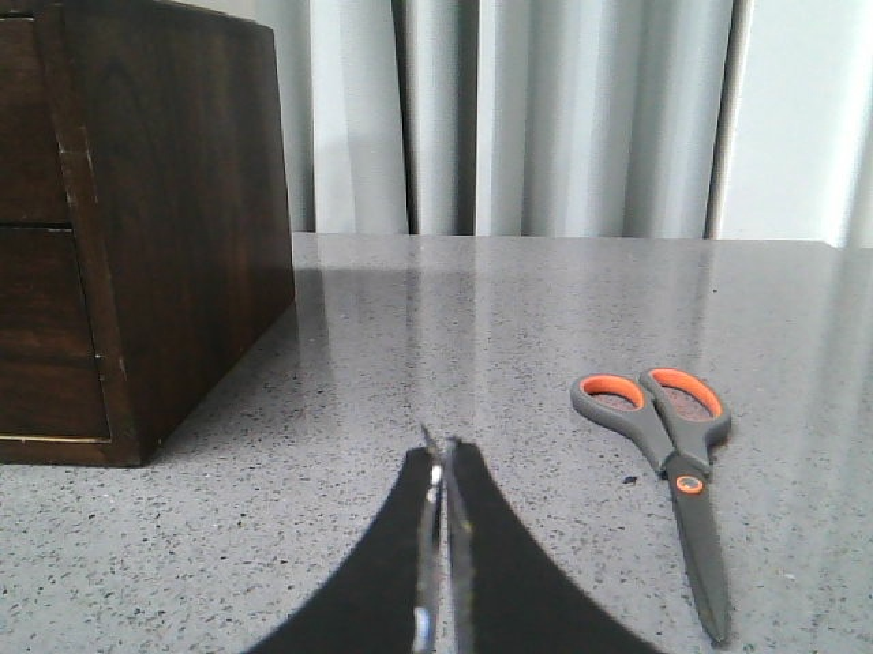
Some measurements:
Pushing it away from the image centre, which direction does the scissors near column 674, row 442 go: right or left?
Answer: Right.
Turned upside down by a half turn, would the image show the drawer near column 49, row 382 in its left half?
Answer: No.
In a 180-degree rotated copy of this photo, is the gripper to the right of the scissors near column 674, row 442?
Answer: Yes.
